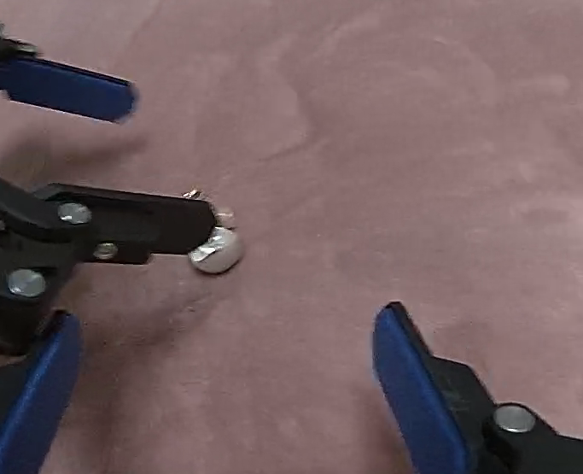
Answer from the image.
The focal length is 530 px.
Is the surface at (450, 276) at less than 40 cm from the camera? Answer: yes
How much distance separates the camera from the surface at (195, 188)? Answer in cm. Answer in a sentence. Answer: Looking through the camera, the surface at (195, 188) is about 20.7 cm away.
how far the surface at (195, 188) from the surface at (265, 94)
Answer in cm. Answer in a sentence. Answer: Going straight from the surface at (195, 188) to the surface at (265, 94) covers 6.0 cm.
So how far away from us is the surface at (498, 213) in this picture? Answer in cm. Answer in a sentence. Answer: The surface at (498, 213) lies at roughly 18.2 cm from the camera.
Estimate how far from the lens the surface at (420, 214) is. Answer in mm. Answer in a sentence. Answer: In this image, the depth of the surface at (420, 214) is roughly 186 mm.
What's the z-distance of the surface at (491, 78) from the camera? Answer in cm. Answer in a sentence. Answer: In this image, the depth of the surface at (491, 78) is roughly 22.3 cm.
